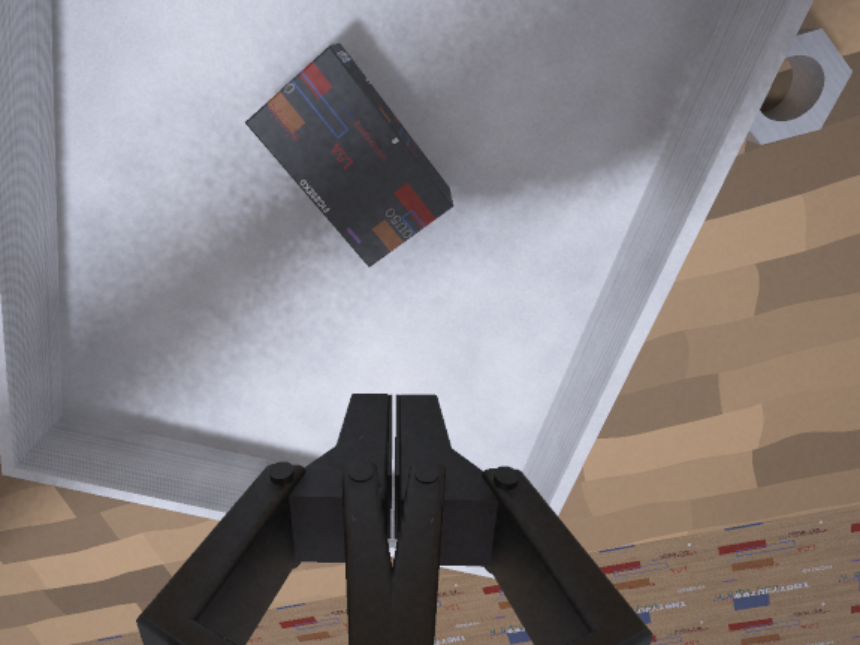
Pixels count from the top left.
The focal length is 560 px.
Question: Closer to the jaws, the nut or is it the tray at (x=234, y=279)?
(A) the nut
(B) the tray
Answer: B

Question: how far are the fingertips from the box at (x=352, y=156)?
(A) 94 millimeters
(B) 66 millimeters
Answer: A

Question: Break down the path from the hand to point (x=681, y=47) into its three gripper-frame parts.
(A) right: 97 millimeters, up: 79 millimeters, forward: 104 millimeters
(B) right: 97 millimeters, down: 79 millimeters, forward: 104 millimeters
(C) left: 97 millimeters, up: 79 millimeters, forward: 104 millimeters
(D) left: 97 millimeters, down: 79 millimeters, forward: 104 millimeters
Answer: A

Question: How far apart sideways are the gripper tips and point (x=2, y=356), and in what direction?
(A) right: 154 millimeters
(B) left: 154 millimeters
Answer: B

